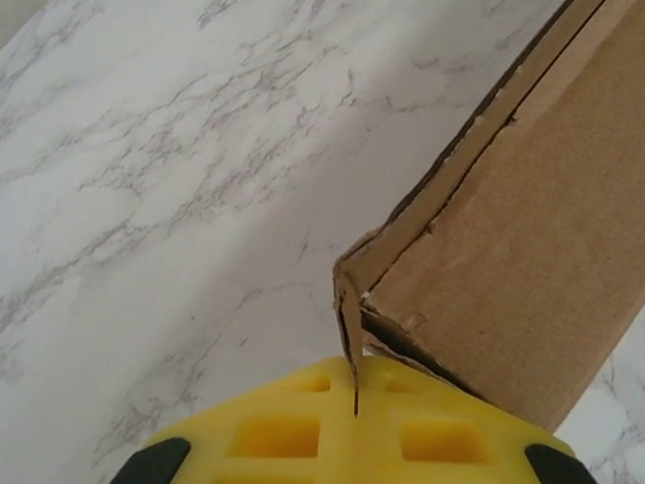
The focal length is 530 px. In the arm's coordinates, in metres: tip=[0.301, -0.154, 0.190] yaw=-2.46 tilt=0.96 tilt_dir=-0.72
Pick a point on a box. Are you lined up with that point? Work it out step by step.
Box: at (511, 270)
Spot straight below the gripper: (445, 433)
Error right in the picture ≈ 0.030 m
Error up in the picture ≈ 0.027 m
Picture right, in the arm's axes = (cos(yaw), sin(yaw)) = (cos(-2.46), sin(-2.46)) = (-0.777, -0.630)
Picture up, in the arm's axes = (-sin(yaw), cos(yaw)) = (0.630, -0.777)
Move = error right · picture right + error up · picture up = 0.030 · (-0.777, -0.630) + 0.027 · (0.630, -0.777) = (-0.006, -0.040) m
New position = tip + move = (0.301, -0.154) + (-0.006, -0.040) = (0.295, -0.194) m
Length of the move = √((-0.006)² + (-0.040)²) = 0.040 m
Lined up (within 0.02 m)? 0.040 ≥ 0.02, so no
